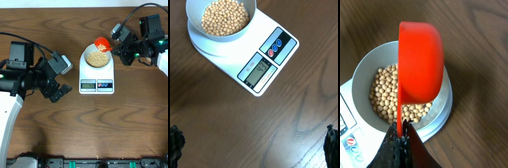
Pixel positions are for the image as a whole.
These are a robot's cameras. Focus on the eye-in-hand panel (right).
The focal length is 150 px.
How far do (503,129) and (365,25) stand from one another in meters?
0.32

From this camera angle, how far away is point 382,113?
20.2cm

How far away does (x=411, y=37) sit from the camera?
0.317 ft

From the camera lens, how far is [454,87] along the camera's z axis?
270 mm

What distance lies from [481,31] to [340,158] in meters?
0.33

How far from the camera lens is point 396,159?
0.199 feet

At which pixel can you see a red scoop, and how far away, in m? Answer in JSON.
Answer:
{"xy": [420, 60], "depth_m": 0.094}

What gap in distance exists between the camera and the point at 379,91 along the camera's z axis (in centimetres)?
21.3

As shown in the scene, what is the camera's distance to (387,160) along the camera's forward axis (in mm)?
59

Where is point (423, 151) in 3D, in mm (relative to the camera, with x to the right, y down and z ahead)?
(0, 28, 64)

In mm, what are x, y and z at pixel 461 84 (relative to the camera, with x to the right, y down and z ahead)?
(62, 0, 272)

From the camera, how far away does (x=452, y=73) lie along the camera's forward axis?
278 millimetres

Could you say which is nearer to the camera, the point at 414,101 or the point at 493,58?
the point at 414,101

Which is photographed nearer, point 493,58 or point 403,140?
point 403,140

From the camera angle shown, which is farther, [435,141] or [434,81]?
[435,141]

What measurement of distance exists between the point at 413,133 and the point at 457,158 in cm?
18.6

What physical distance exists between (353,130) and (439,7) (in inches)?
11.38

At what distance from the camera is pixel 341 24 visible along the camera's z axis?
1.006ft
